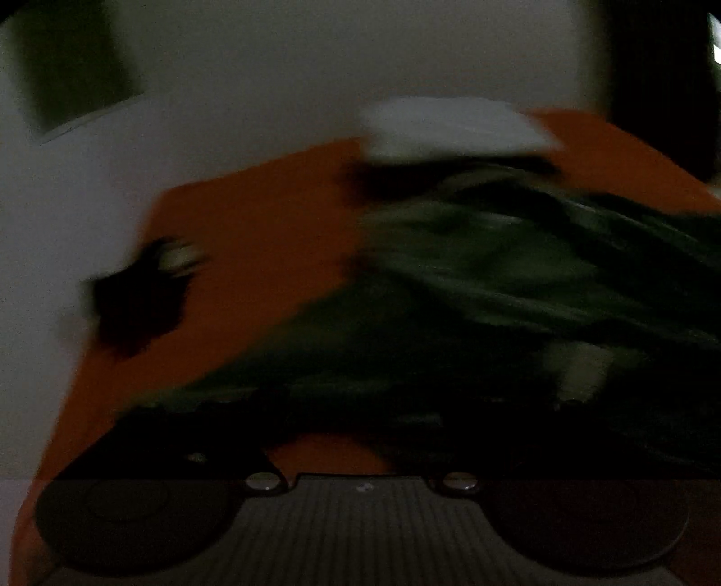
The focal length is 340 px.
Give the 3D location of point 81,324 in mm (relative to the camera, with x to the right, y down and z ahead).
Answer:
(-597, 40, 521)

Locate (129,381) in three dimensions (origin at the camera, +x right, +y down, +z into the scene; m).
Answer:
(-0.371, 0.120, 0.428)

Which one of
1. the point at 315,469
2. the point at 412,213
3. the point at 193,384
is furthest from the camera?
the point at 412,213

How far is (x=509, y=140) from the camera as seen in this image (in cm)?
48.4

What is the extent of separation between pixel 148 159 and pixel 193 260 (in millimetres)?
579

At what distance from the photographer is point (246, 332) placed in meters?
0.443

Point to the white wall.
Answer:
(67,203)

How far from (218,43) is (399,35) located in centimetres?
59.0

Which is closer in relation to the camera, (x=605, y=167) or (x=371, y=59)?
(x=605, y=167)

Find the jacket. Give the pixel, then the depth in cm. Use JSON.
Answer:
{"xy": [495, 280], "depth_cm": 38.0}

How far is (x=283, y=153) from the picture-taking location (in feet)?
3.365

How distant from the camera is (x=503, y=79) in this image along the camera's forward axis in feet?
3.047

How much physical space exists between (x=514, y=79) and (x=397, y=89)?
1.515 feet

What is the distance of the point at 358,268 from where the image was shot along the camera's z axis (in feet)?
1.571

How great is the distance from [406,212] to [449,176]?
0.115 m

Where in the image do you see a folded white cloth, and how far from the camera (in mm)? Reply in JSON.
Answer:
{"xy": [450, 131], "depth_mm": 506}

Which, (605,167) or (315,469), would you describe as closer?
(315,469)

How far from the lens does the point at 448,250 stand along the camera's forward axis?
1.360ft

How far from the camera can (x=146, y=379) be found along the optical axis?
0.425m

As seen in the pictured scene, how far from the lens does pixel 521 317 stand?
12.70 inches
